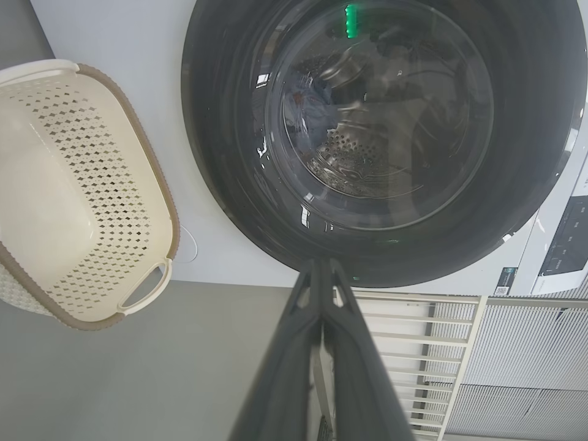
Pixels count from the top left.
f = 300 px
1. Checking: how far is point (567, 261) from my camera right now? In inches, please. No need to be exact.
16 inches
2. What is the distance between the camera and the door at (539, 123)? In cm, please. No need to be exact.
29 centimeters
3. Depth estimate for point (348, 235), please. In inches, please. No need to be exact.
17 inches
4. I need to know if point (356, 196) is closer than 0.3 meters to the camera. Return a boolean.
false
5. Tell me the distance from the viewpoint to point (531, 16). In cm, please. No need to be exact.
25 centimeters
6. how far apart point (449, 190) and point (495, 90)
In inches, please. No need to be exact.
5 inches
